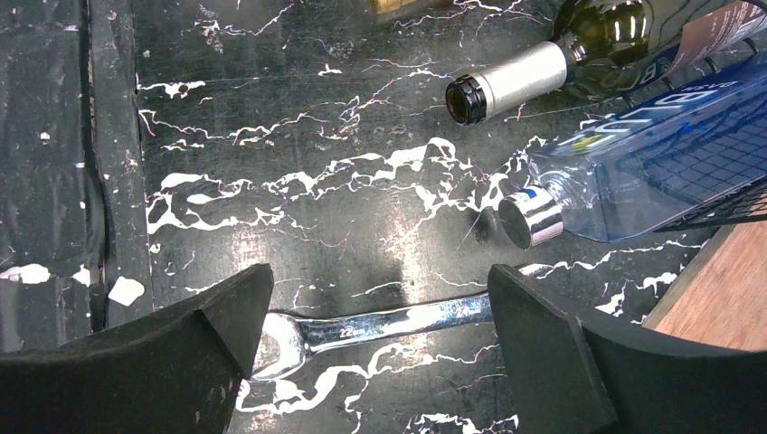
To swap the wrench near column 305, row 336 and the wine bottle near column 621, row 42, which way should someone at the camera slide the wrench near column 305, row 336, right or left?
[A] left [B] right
[B] right

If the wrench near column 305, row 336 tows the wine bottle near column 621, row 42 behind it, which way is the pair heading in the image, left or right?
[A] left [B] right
[A] left

